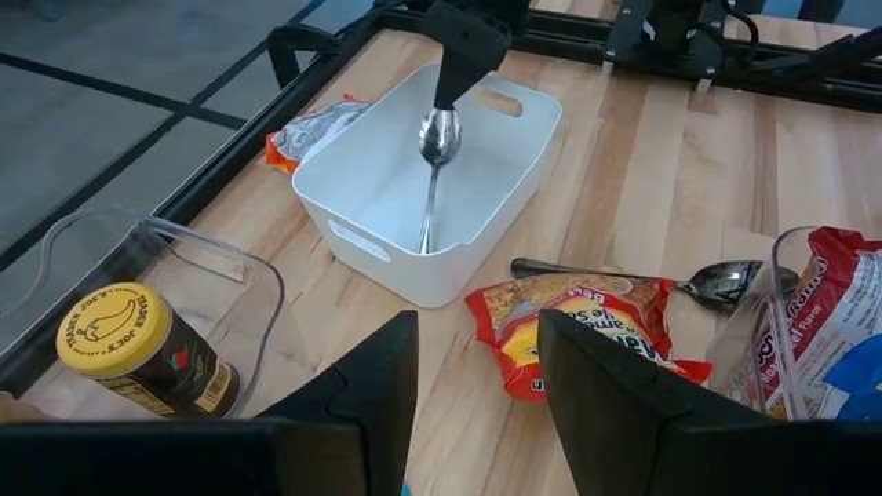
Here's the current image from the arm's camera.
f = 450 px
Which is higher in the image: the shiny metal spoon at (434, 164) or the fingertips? The shiny metal spoon at (434, 164)
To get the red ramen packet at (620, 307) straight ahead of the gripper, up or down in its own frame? down
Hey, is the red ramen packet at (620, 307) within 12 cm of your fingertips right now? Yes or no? No
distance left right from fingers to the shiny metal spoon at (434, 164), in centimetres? 1.9 to the left
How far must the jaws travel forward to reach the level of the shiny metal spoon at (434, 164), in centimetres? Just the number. 29.7
